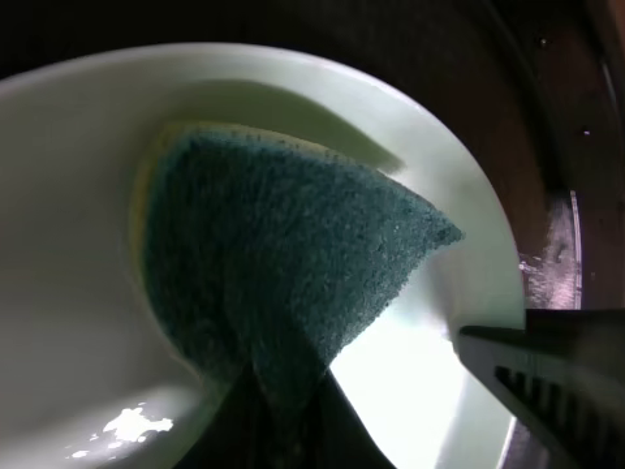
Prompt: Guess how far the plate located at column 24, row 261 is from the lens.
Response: about 84 millimetres

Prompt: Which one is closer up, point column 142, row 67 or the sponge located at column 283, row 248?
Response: point column 142, row 67

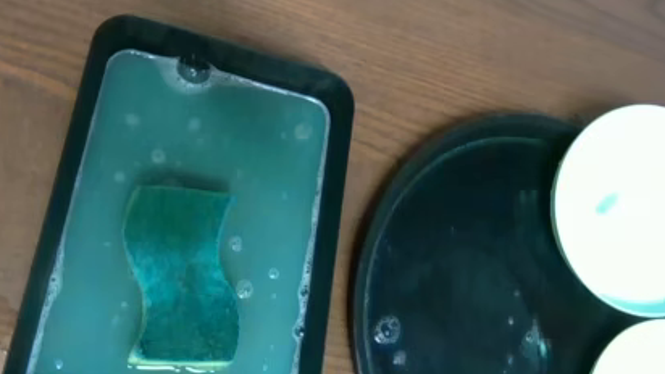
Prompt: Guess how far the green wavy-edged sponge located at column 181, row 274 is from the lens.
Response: about 335 millimetres

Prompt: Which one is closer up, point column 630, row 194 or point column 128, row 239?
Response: point column 128, row 239

